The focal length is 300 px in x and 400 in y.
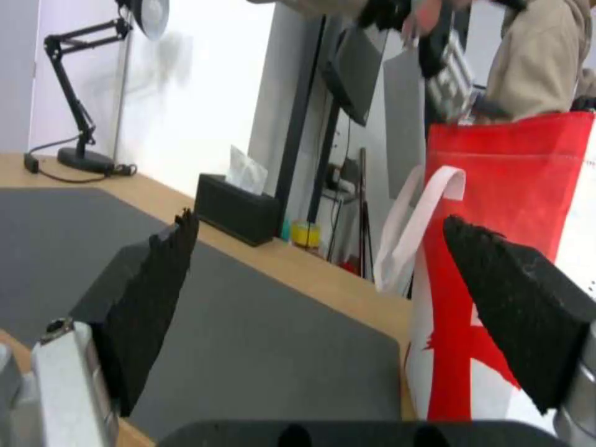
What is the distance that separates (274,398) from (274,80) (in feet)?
2.704

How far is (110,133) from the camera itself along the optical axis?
111.3 cm

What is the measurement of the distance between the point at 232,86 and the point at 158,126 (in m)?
0.318

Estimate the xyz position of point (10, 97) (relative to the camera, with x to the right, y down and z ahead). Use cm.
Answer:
(-111.2, -36.6, 113.5)

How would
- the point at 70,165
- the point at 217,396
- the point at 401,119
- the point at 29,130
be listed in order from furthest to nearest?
the point at 401,119, the point at 29,130, the point at 70,165, the point at 217,396

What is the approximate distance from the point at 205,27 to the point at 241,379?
89.4 cm

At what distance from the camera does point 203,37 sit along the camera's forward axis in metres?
0.970

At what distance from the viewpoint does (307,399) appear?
38.3cm

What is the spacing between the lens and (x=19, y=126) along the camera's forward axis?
118.1cm

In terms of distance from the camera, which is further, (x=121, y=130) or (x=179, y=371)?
(x=121, y=130)

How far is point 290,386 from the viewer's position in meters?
0.391

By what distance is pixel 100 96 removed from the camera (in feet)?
3.643

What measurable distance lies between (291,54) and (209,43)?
28.0 cm

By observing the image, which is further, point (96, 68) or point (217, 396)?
point (96, 68)

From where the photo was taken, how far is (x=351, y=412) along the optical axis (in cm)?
38.9

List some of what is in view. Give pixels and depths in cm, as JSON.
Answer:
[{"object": "black tissue box", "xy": [235, 207], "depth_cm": 79.1}]

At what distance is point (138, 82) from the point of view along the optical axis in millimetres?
1073

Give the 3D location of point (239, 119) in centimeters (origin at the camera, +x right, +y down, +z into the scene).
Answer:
(-19.0, -25.1, 95.5)
